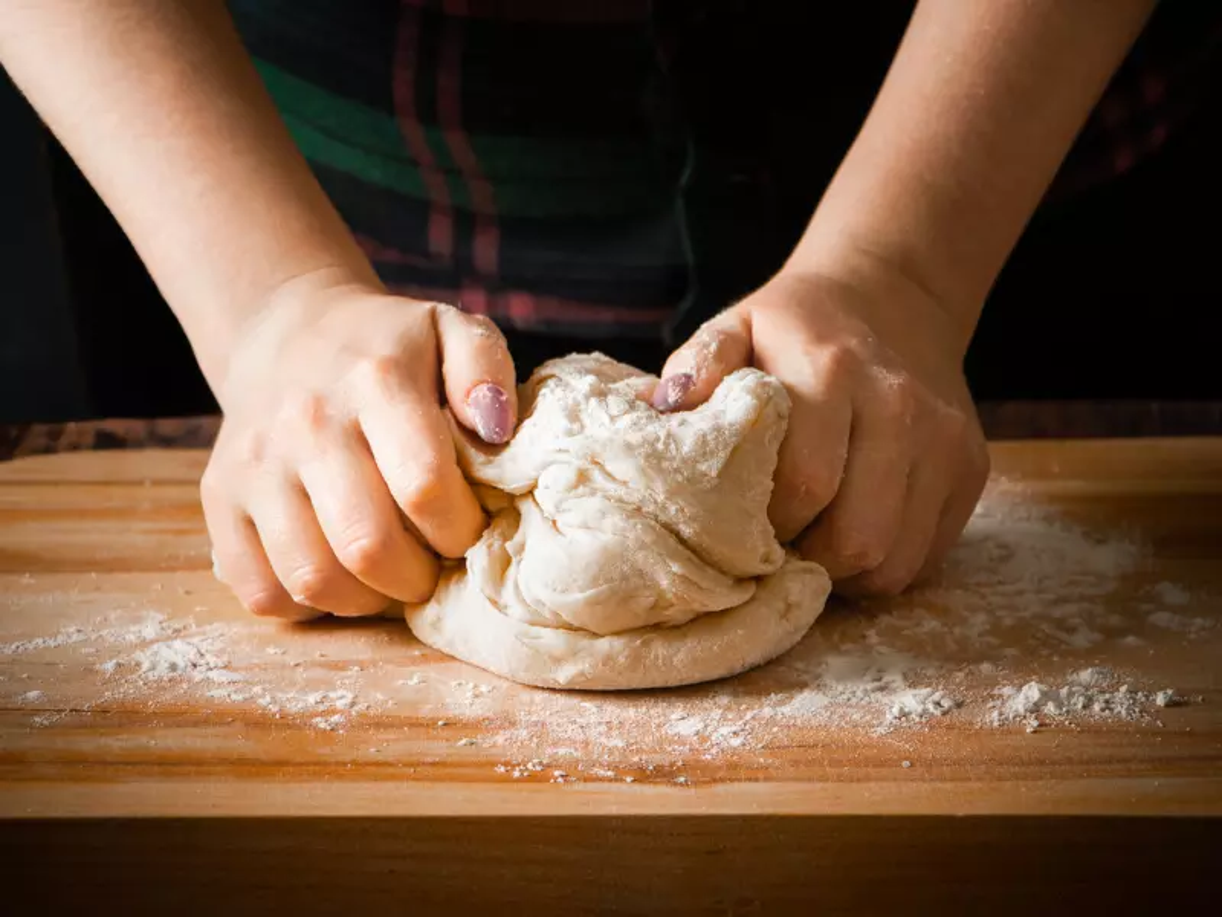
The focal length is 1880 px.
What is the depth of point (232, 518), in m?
0.615
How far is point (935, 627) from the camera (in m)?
0.620
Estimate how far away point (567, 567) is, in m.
0.569
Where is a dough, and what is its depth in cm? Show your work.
Location: (627, 537)
Edge pixels: (407, 607), (770, 491)
Span in the image = √((770 − 407)² + (607 − 491)²) = 381 px
Physical span ≈ 11.8 cm
Distance = focal length × physical span ÷ span in the image = 1880 × 11.8 ÷ 381 = 58.2 cm
